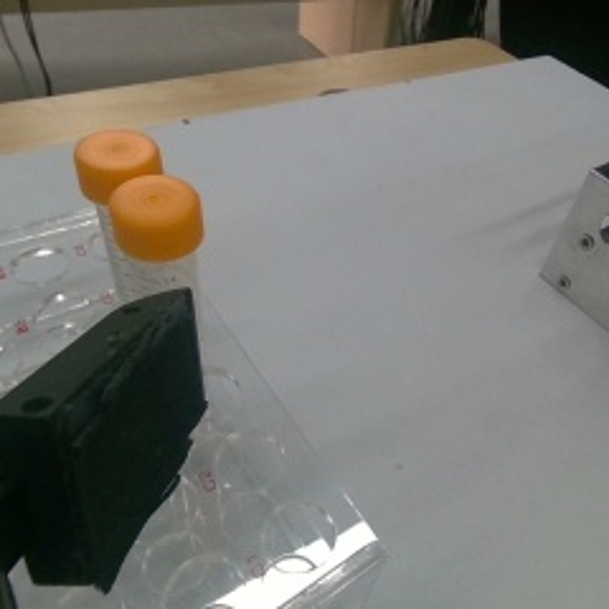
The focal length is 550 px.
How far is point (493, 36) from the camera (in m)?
1.50
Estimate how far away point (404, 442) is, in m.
0.23
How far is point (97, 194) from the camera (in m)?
0.14
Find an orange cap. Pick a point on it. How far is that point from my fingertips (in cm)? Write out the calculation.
Where the fingertips would meet: pixel (436, 314), depth ≈ 11.2 cm
Orange cap: pixel (117, 156), depth ≈ 14.0 cm
Ahead = object depth − fingertip depth = 14.0 − 11.2 = 2.8 cm
Right of the fingertips ≈ -7.9 cm
Down from the fingertips ≈ -4.0 cm
Distance = √(ahead² + right² + down²) = √(2.8² + (-7.9)² + (-4.0)²) = 9.3 cm
